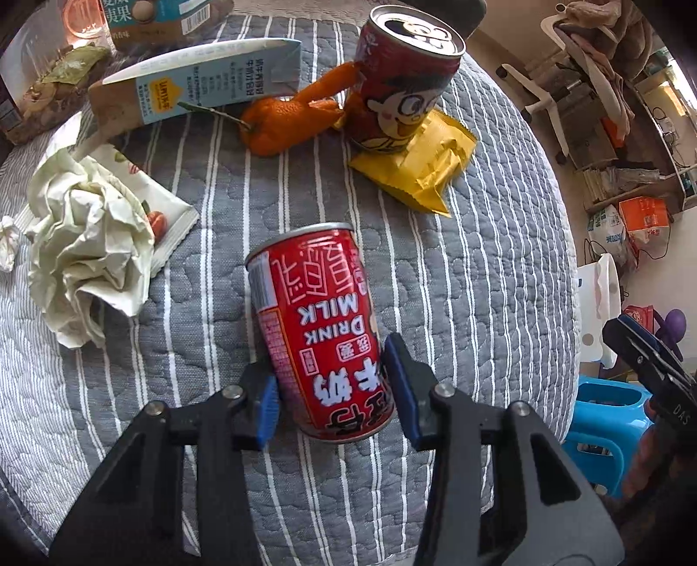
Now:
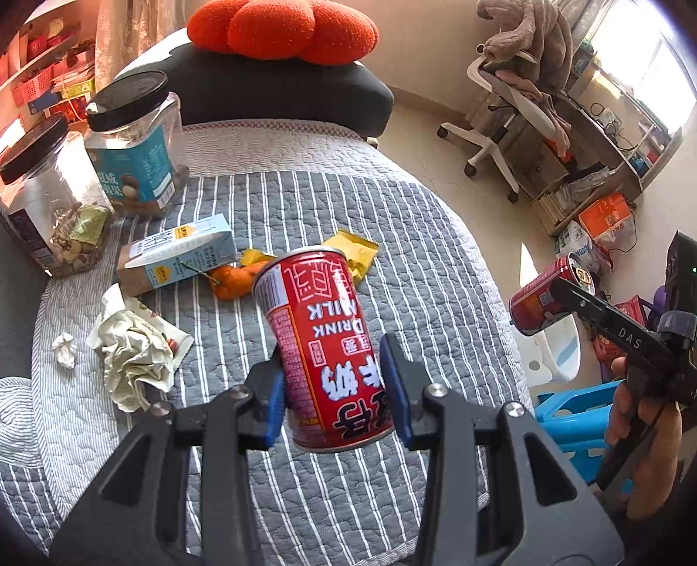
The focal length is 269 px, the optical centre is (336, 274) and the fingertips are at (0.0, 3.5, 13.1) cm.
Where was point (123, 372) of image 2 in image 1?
[59, 275]
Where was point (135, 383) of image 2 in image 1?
[76, 297]
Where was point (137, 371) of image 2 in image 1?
[81, 272]
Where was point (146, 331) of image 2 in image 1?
[106, 190]
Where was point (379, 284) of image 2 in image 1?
[479, 188]
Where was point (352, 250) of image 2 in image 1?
[451, 134]
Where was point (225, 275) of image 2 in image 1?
[271, 114]
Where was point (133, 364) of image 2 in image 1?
[74, 257]
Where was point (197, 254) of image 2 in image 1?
[233, 66]
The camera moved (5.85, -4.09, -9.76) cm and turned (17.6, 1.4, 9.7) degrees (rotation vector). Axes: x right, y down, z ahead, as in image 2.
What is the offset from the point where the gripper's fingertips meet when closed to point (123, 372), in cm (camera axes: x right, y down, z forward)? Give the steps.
In image 1: (59, 275)
Lens distortion: noticeable, but triangulation still works here
Without the rotation = (59, 275) rotated by (-17.6, -1.4, -9.7) degrees = (34, 415)
Disparity in x = 34 - 123 = -89 px
Pixels from centre = 34 - 336 = -302 px
Depth = (focal length * move right - pixels from centre * move ahead) / disparity = (269 * 5.85 - (-302) * (-9.76)) / (-89) = (1573.65 - 2947.52) / (-89) = -1373.87 / (-89) = 15.4 cm
Right of the camera ~ -17.2 cm
Down from the camera ~ 7.9 cm
From the fingertips = (right, down, depth) - fingertips = (-17.2, 7.9, 15.4) - (0.0, 3.5, 13.1) = (-17.2, 4.4, 2.3) cm
Between the fingers? no
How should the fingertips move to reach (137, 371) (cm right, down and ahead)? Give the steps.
In image 1: (81, 272)
Lens distortion: too large to triangulate
Depth by eye ~ 16.2 cm
Right of the camera ~ -16.0 cm
Down from the camera ~ 7.9 cm
From the fingertips = (right, down, depth) - fingertips = (-16.0, 7.9, 16.2) - (0.0, 3.5, 13.1) = (-16.0, 4.4, 3.1) cm
Between the fingers? no
